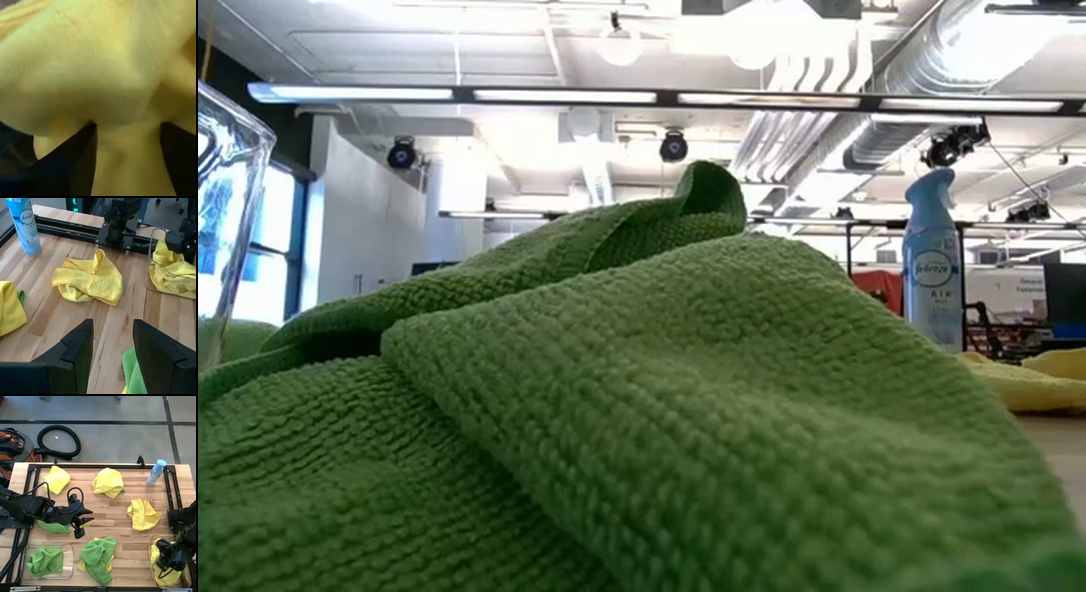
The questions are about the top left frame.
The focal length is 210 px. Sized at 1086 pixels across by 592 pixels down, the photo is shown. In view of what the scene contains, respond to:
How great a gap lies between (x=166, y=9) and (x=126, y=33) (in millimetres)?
15

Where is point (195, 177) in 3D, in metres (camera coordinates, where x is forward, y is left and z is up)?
(0.070, -0.034, -0.028)

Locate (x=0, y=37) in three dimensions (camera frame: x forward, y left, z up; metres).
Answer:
(0.078, 0.035, 0.022)

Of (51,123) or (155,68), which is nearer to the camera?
(155,68)

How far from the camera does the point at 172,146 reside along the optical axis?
3.50 inches

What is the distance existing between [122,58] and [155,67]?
12 mm

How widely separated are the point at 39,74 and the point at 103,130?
1.74 inches

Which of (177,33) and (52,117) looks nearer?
(177,33)

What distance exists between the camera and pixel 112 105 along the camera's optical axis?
8.4 cm

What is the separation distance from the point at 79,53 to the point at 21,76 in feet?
0.075

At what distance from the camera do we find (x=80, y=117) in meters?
0.094

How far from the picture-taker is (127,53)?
0.073 meters

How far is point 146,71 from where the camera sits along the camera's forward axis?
7.5 centimetres

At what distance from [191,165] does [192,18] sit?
5.2 cm

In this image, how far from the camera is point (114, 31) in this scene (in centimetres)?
7.2

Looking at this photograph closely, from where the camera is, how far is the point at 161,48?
0.070 metres

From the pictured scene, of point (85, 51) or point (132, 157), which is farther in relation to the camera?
point (132, 157)

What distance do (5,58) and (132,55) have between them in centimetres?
4.4

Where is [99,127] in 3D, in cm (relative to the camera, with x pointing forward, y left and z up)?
(10.2, -0.1, -1.4)

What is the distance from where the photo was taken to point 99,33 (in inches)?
2.80

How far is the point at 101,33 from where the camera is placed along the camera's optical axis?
7.1 centimetres
